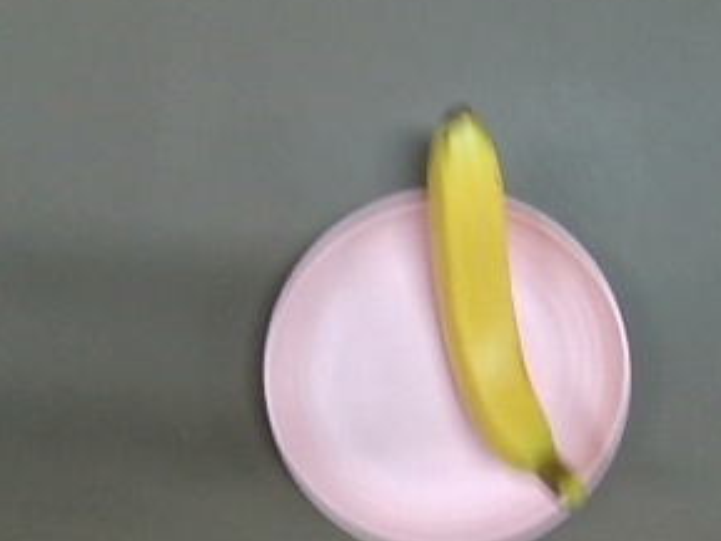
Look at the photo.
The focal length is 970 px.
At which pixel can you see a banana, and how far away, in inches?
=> column 480, row 305, 20.0 inches
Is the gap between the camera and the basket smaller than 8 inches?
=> I don't see any basket in this image.
